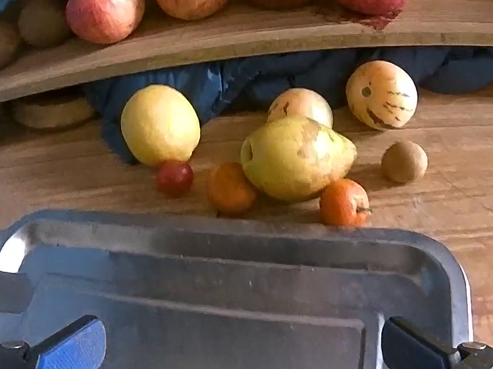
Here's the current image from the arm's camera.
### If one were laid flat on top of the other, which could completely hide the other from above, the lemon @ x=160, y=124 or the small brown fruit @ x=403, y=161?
the lemon

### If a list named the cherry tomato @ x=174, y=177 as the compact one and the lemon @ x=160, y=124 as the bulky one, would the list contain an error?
no

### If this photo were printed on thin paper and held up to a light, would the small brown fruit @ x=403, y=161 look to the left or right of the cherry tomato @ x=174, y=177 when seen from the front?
right

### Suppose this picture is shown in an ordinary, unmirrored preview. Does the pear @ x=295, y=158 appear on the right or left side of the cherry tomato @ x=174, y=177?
right

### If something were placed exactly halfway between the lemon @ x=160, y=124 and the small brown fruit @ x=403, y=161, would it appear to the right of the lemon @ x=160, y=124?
yes

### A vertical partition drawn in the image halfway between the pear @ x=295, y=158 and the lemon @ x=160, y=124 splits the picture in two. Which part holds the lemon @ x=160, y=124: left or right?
left

